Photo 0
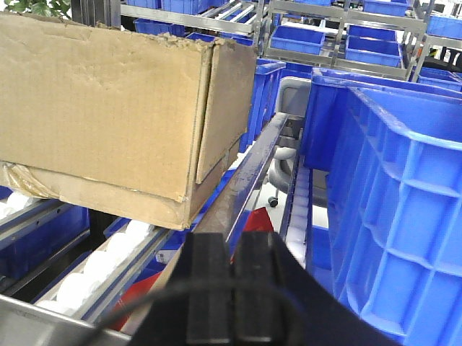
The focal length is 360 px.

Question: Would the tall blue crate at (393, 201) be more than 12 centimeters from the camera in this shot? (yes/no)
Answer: Yes

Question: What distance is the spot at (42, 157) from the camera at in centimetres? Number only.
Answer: 38.6

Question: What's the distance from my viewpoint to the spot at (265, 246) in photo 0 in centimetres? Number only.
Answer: 10.8

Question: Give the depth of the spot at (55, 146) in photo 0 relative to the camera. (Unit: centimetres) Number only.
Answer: 37.8

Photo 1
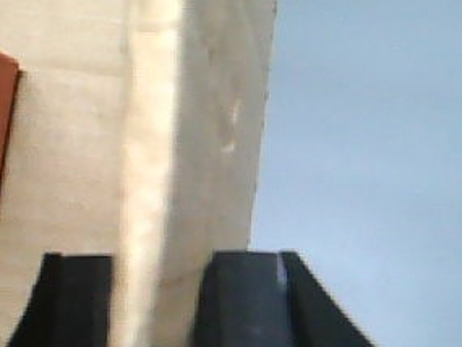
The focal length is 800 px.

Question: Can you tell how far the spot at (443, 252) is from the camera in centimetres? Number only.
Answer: 123.6

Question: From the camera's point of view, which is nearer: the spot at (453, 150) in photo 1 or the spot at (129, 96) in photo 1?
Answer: spot at (129, 96) in photo 1

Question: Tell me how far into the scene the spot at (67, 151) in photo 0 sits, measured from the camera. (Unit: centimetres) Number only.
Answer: 37.6

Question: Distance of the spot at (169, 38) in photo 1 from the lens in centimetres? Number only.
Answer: 9.6

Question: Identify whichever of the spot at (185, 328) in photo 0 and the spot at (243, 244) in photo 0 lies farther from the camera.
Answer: spot at (243, 244) in photo 0

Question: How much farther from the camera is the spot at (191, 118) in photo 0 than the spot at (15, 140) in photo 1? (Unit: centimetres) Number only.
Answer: 6.2

